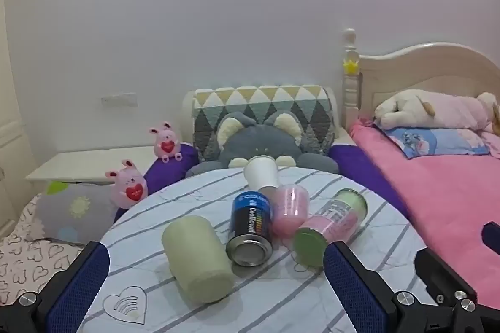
Q1. With only the camera's flash as light, would the white cup at <261, 171> receive less flash light than the pale green matte cup at <200, 264>?
a: yes
b: no
A1. a

Q2. A caption banner slides in from one edge of the photo. From which edge, top or bottom, must it come to cover the pale green matte cup at <200, 264> before the white cup at <261, 171>?
a: bottom
b: top
A2. a

Q3. If this image were a map with north pointing up, which of the pale green matte cup at <200, 264> or the white cup at <261, 171> would lie further north?
a: the white cup
b: the pale green matte cup
A3. a

